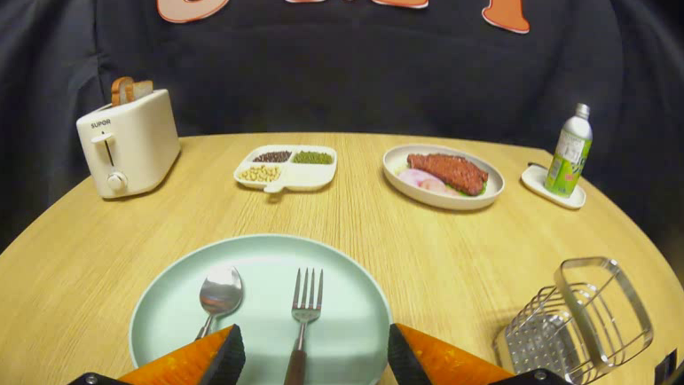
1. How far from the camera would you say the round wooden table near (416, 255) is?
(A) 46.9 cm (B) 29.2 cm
B
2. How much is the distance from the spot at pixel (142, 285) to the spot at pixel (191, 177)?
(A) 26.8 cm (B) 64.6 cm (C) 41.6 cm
A
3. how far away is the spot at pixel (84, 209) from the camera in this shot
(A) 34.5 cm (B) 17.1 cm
A
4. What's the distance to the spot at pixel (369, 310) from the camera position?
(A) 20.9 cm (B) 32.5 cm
A
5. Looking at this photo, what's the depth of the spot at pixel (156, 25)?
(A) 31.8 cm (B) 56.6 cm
B
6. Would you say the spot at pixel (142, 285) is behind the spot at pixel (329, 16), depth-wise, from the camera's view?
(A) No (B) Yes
A
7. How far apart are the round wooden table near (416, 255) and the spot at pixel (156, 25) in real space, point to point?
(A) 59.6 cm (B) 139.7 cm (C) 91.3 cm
C
